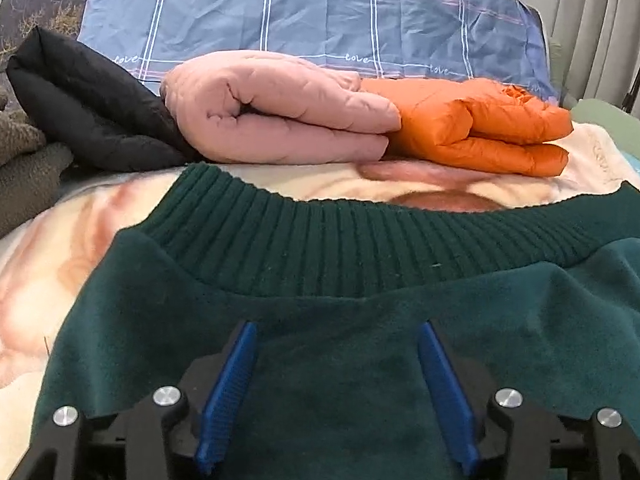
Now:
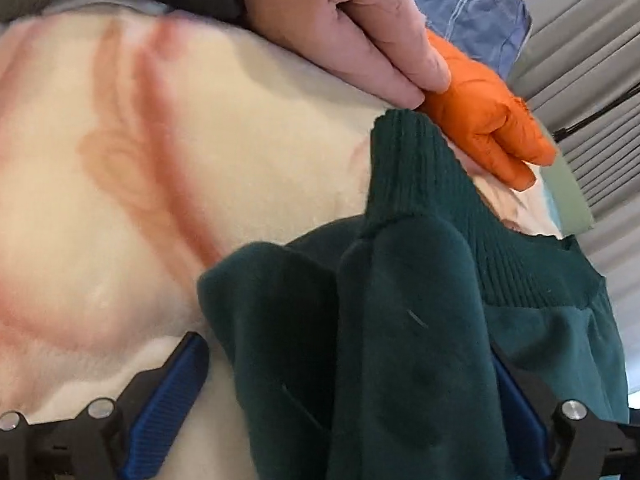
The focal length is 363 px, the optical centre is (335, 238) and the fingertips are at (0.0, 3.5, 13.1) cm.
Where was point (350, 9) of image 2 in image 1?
[255, 108]
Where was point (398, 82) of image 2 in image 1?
[342, 140]
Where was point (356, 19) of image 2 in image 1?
[266, 112]
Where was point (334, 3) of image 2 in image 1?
[217, 115]
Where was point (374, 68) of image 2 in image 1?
[299, 141]
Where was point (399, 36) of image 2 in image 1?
[301, 105]
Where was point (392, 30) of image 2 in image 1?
[290, 104]
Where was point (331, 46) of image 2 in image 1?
[234, 147]
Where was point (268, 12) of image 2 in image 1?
[197, 144]
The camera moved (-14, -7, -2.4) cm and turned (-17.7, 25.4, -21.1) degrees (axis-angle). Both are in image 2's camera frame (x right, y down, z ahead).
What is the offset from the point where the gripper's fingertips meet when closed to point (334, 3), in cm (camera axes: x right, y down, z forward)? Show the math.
Match in image 1: (217, 115)
Lens distortion: noticeable, but triangulation still works here
Without the rotation = (217, 115) rotated by (17.7, -25.4, 21.1) degrees = (54, -194)
Disparity in x = 54 - 334 = -280 px
Pixels from centre = 54 - 335 = -281 px
Depth = (focal length · move right - pixels from centre · move ahead) / disparity = (363 · (-14) - (-281) · (-2.4)) / (-280) = (-5082 - 674.4) / (-280) = -5756.4 / (-280) = 20.6 cm
Right of the camera ≈ -0.1 cm
Down from the camera ≈ -15.8 cm
From the fingertips = (right, down, depth) - fingertips = (-0.1, -15.8, 20.6) - (0.0, 3.5, 13.1) = (-0.1, -19.3, 7.5) cm
Between the fingers? no
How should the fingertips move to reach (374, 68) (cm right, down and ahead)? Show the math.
Match in image 1: (299, 141)
Lens distortion: noticeable, but triangulation still works here
Without the rotation = (299, 141) rotated by (17.7, -25.4, 21.1) degrees = (176, -65)
Disparity in x = 176 - 374 = -198 px
Pixels from centre = 176 - 335 = -159 px
Depth = (focal length · move right - pixels from centre · move ahead) / disparity = (363 · (-14) - (-159) · (-2.4)) / (-198) = (-5082 - 381.6) / (-198) = -5463.6 / (-198) = 27.6 cm
Right of the camera ≈ 3.3 cm
Down from the camera ≈ -14.1 cm
From the fingertips = (right, down, depth) - fingertips = (3.3, -14.1, 27.6) - (0.0, 3.5, 13.1) = (3.3, -17.6, 14.5) cm
Between the fingers? no
